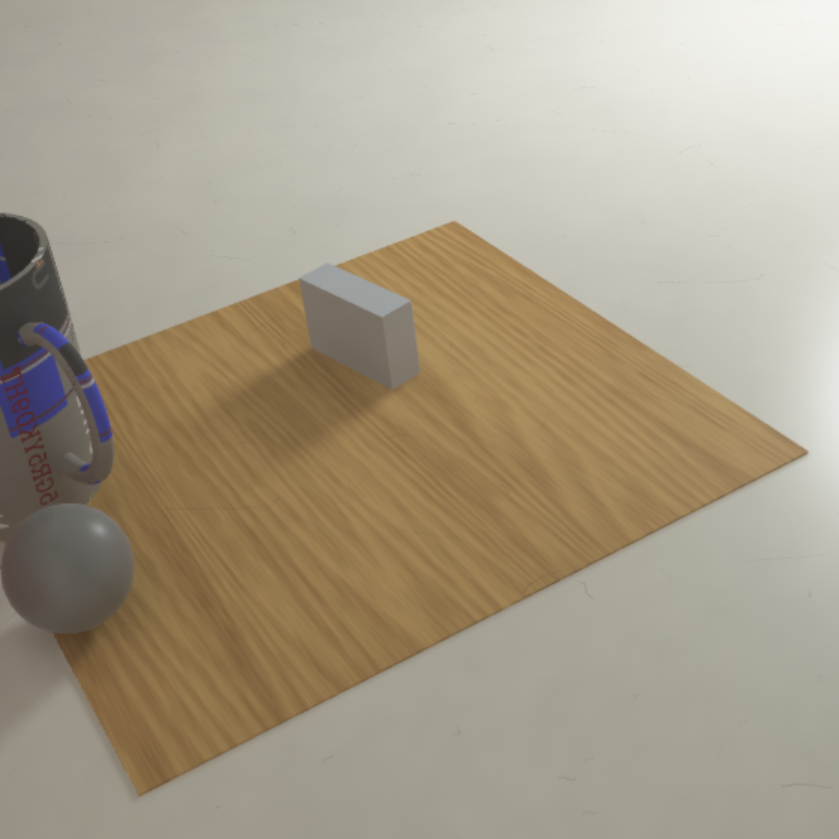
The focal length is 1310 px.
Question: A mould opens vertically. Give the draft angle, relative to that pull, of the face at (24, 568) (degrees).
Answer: ~40°

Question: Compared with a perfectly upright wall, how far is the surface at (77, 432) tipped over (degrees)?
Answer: ~4°

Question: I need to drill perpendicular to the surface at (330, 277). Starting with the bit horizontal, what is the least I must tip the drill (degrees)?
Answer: ~90°

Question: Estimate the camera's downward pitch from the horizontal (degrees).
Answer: ~35°

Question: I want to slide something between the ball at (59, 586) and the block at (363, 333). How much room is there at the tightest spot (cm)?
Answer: ~18.1 cm

